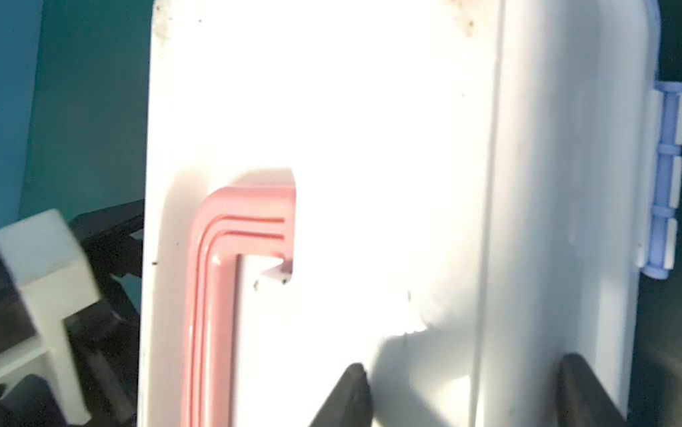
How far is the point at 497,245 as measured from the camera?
0.077 m

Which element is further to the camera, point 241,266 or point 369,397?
point 241,266

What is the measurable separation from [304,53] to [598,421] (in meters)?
0.092

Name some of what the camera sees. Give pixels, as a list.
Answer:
- lavender-blue hinge (667, 175)

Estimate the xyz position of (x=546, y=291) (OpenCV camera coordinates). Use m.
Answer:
(0.038, 0.014, 0.079)

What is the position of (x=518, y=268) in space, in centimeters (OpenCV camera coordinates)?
(3.1, 0.9, 7.7)

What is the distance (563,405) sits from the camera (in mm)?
86

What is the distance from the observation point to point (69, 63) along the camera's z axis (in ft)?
1.754

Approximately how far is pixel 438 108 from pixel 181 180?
0.094m

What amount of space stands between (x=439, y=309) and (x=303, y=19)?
0.223 ft

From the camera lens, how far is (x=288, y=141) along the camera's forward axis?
114 mm

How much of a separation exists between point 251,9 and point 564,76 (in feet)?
0.268

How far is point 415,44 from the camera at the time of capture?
0.273 ft

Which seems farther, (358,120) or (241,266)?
(241,266)

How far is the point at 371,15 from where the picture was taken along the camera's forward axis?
9.0 cm

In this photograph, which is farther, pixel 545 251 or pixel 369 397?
pixel 369 397

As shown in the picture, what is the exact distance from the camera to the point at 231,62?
127 millimetres

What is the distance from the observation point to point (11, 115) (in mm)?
629
